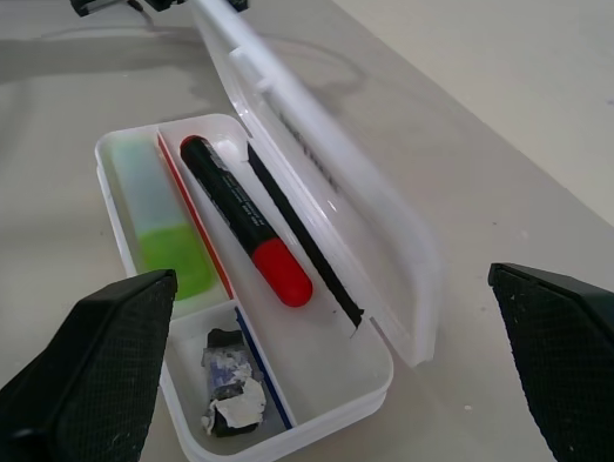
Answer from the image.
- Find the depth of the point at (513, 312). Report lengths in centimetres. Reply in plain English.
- 9.4 centimetres from the camera.
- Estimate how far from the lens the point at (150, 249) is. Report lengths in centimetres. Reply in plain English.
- The camera is 22.9 centimetres from the point at (150, 249).
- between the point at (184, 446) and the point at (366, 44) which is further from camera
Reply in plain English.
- That's the point at (366, 44).
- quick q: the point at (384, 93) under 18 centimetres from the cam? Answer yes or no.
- no
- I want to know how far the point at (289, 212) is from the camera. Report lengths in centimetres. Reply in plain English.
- It's 25.6 centimetres away.
